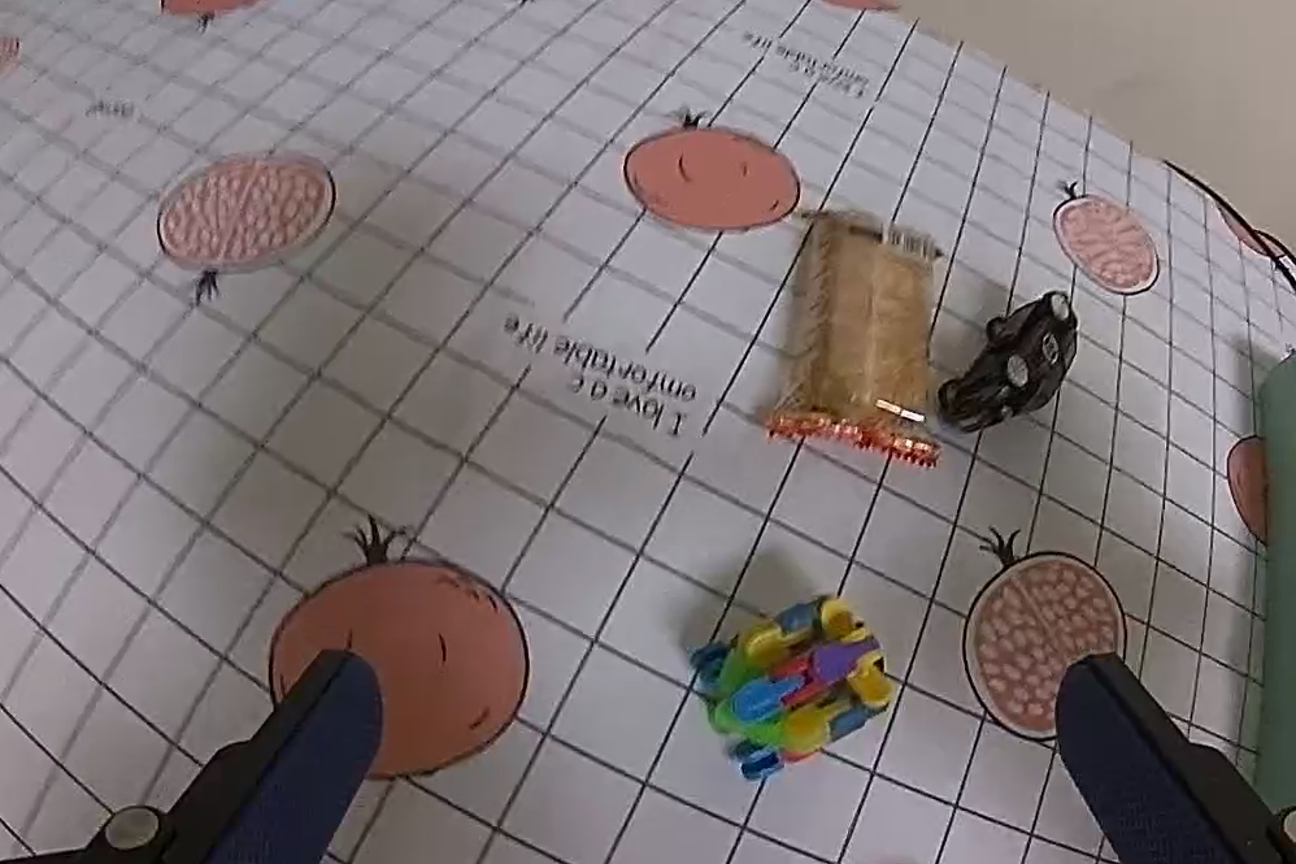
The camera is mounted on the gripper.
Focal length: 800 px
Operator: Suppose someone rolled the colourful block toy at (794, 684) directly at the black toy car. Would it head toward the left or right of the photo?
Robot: right
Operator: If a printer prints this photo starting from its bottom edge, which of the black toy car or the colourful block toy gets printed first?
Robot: the colourful block toy
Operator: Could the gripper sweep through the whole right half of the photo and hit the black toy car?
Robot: yes
